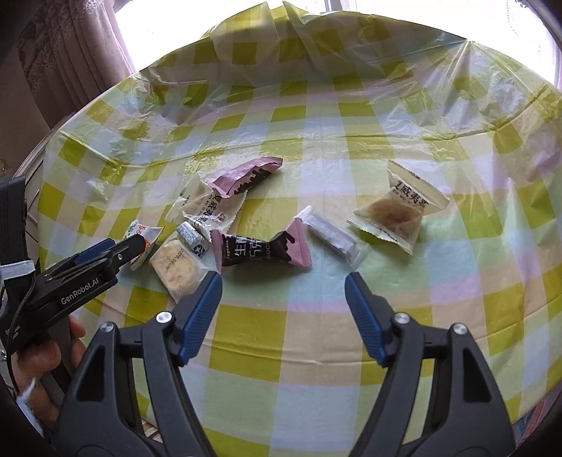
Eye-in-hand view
**Question:** Which is at less depth: the white nut packet at (393, 218) or the cloth at (338, 94)?
**Answer:** white nut packet

**Question:** How wide is the pink-and-dark chocolate packet at (252, 172) where the fingers would close on it in meters?
**Answer:** 0.026

**Question:** Range to the pink-and-dark chocolate packet at (252, 172) in meters?
**Answer:** 0.219

